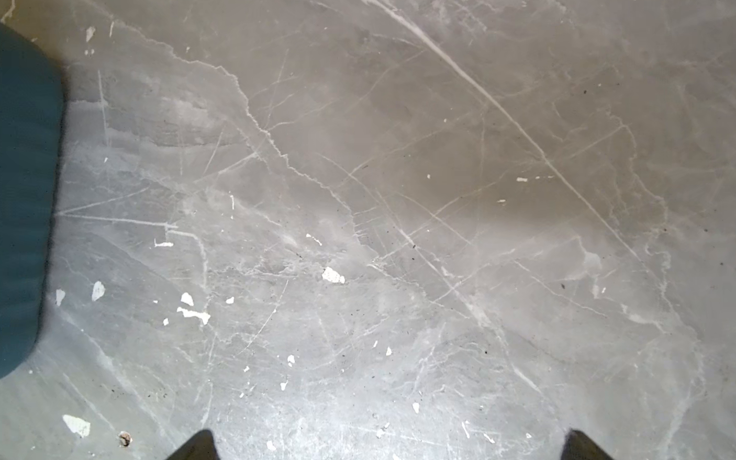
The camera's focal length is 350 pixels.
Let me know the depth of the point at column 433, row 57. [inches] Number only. 9.1
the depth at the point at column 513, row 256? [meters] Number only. 0.217
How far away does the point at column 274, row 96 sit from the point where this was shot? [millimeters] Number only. 244
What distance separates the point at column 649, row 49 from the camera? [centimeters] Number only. 21.5
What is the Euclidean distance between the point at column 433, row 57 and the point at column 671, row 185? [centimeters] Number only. 16.3
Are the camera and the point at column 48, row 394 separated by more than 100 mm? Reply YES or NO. YES
